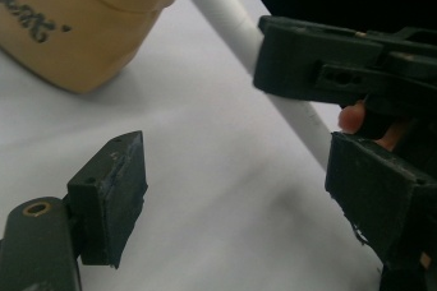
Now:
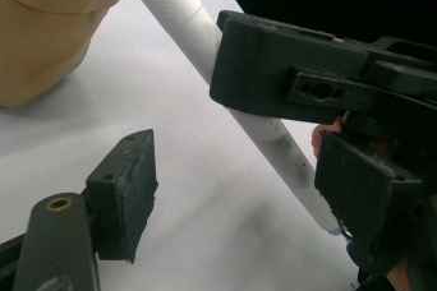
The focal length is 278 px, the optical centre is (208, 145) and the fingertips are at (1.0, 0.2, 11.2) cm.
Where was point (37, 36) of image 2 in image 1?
[113, 31]
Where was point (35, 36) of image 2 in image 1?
[111, 31]
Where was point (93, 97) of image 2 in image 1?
[144, 87]
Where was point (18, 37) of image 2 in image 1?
[99, 32]
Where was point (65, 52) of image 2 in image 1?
[130, 46]
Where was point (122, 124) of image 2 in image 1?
[166, 111]
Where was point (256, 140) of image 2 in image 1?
[289, 120]
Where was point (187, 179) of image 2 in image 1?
[222, 161]
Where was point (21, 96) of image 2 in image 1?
[92, 83]
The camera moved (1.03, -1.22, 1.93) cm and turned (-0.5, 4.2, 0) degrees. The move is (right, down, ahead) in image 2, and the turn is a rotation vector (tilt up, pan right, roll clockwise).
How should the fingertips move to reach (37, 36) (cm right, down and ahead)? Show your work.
Match in image 1: (113, 31)
Lens distortion: small
Corrected for the turn = (113, 31) rotated by (0.5, -4.2, 0) degrees = (89, 25)
Disparity in x = 89 - 37 = 52 px
Pixels from centre = 89 - 208 = -119 px
Depth = (focal length * move right - pixels from centre * move ahead) / disparity = (278 * 1.03 - (-119) * 1.93) / 52 = (286.34 - (-229.67)) / 52 = 516.01 / 52 = 9.9 cm
Right of the camera = (x - centre x) * depth / focal length = (37 - 208) * 9.9 / 278 = -6.1 cm
Down from the camera = (y - centre y) * depth / focal length = (36 - 145) * 9.9 / 278 = -3.9 cm
Offset = (right, down, depth) - fingertips = (-6.1, -3.9, 9.9) - (1.0, 0.2, 11.2) = (-7.1, -4.1, -1.3) cm
Between the fingers? no
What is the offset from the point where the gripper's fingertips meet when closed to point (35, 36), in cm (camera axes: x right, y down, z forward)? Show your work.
Match in image 1: (111, 31)
Lens distortion: small
Corrected for the turn = (111, 31) rotated by (0.5, -4.2, 0) degrees = (87, 25)
Disparity in x = 87 - 35 = 52 px
Pixels from centre = 87 - 208 = -121 px
Depth = (focal length * move right - pixels from centre * move ahead) / disparity = (278 * 1.03 - (-121) * 1.93) / 52 = (286.34 - (-233.53)) / 52 = 519.87 / 52 = 10.0 cm
Right of the camera = (x - centre x) * depth / focal length = (35 - 208) * 10.0 / 278 = -6.2 cm
Down from the camera = (y - centre y) * depth / focal length = (36 - 145) * 10.0 / 278 = -3.9 cm
Offset = (right, down, depth) - fingertips = (-6.2, -3.9, 10.0) - (1.0, 0.2, 11.2) = (-7.2, -4.1, -1.2) cm
Between the fingers? no
